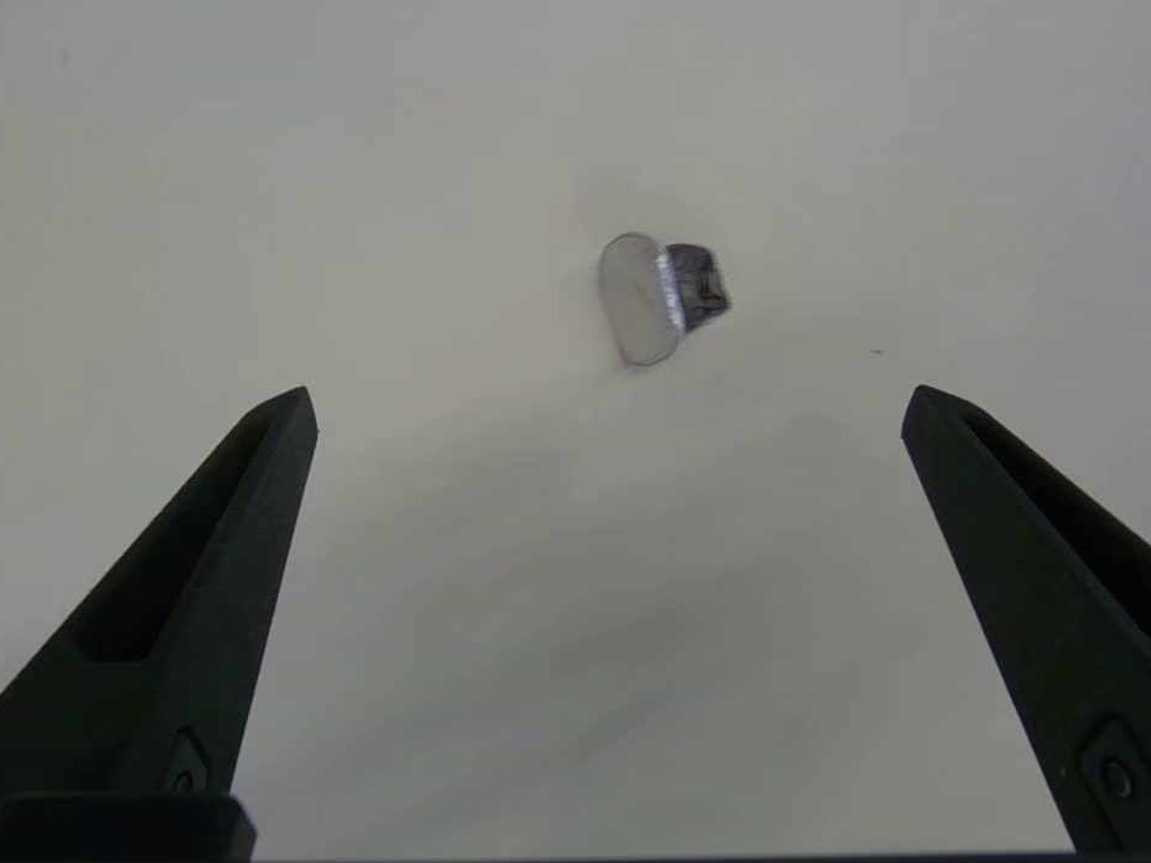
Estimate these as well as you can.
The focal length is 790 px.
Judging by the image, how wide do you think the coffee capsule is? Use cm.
3.4cm
